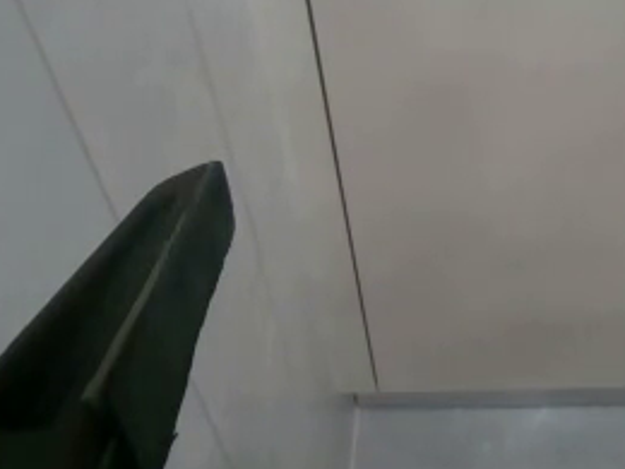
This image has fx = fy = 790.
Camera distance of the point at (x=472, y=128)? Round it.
20 in

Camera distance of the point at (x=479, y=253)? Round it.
24 in

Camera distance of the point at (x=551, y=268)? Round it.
24 in

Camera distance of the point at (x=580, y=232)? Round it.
22 in

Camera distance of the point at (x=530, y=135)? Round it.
20 in

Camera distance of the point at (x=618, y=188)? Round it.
21 in

